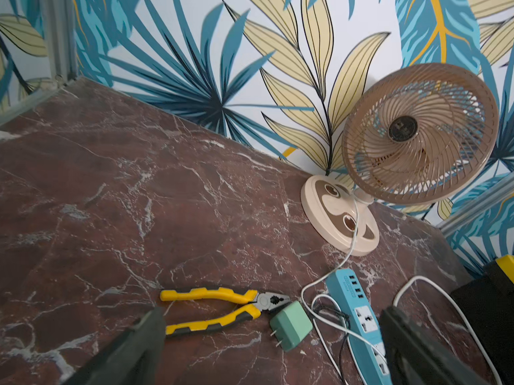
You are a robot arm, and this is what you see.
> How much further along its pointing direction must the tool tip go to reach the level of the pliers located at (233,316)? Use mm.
Estimated 121 millimeters.
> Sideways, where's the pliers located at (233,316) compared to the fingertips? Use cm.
It comes to 4.7 centimeters left.
